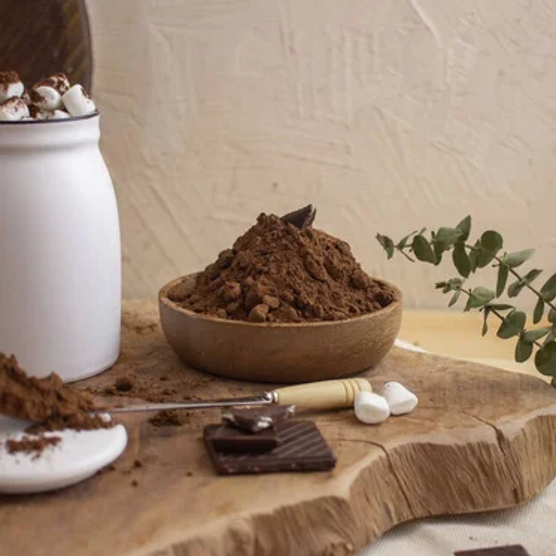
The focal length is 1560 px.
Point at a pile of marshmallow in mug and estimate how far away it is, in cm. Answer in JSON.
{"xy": [20, 100], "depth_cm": 70.6}
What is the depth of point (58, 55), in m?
0.973
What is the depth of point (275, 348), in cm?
71.9
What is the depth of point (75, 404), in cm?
65.3
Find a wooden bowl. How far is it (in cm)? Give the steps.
Location: (279, 342)
Edges: (166, 336), (392, 345)
Span in the image = √((392 − 166)² + (345 − 336)²) = 226 px
Real span ≈ 10.5 cm
Distance = focal length × real span / span in the image = 1560 × 10.5 / 226 = 72.5 cm
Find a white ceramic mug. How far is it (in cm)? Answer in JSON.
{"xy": [17, 246], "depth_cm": 70.1}
